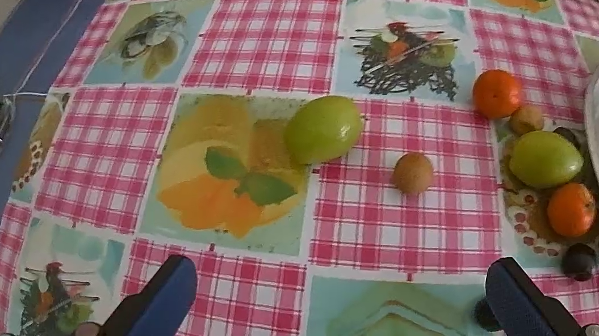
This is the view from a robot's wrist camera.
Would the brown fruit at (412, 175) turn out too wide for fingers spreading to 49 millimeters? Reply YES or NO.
NO
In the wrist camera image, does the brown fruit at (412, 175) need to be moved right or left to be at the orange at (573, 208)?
Right
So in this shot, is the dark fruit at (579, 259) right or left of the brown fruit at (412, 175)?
Right
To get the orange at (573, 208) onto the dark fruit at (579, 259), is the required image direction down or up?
Down
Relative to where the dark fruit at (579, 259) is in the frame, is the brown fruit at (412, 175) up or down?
Up
